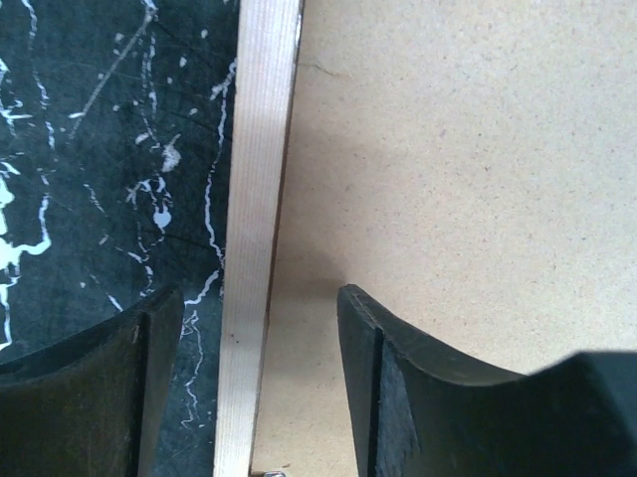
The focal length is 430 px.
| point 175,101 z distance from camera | 13.4 cm |
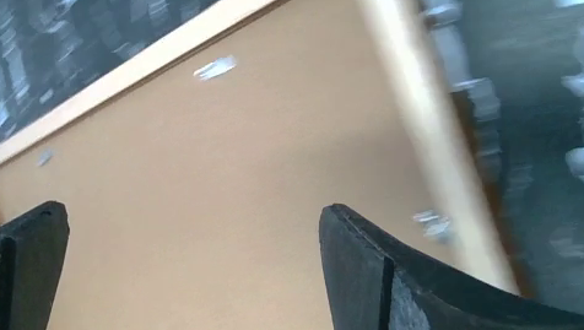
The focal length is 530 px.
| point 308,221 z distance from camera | 28.5 cm |
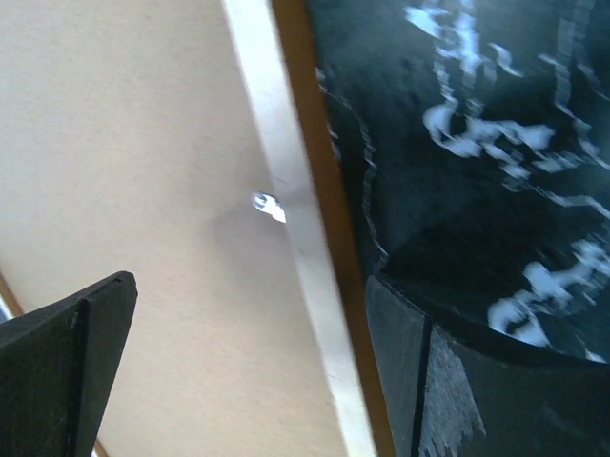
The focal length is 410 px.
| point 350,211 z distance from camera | 15.3 cm |
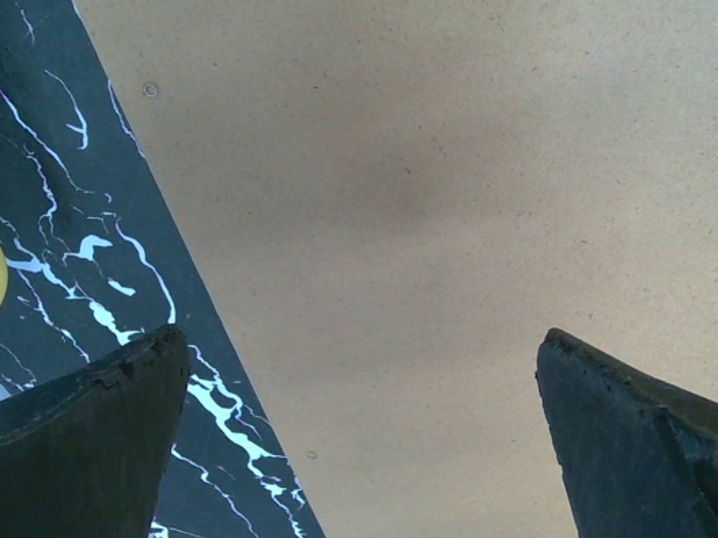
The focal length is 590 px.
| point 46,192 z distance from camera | 21.7 cm |
